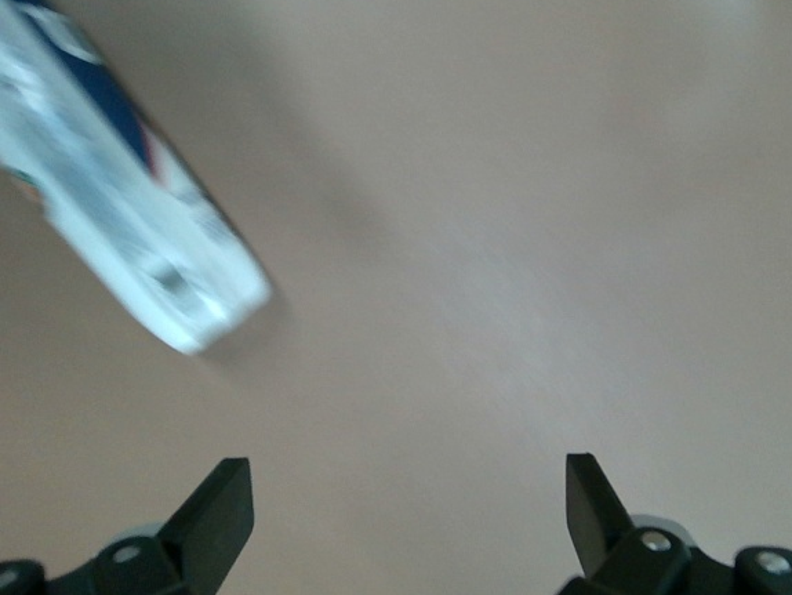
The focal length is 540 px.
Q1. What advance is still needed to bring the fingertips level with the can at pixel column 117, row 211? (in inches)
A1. 5.0 in

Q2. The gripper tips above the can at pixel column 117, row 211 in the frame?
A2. no

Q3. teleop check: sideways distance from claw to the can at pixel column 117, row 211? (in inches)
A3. 6.3 in left

